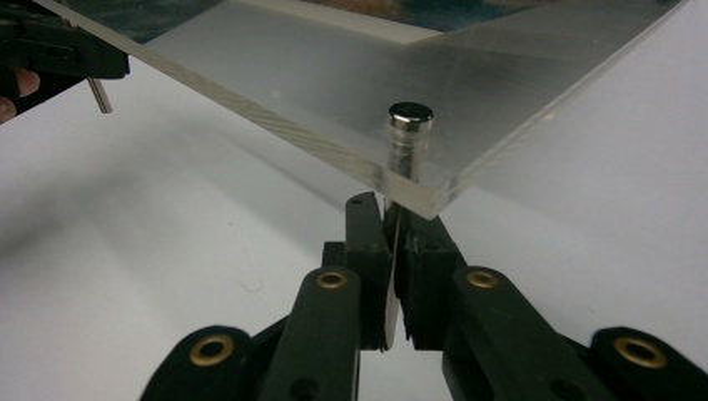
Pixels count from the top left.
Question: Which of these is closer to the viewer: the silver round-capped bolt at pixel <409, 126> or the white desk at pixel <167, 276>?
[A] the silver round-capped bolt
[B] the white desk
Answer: A

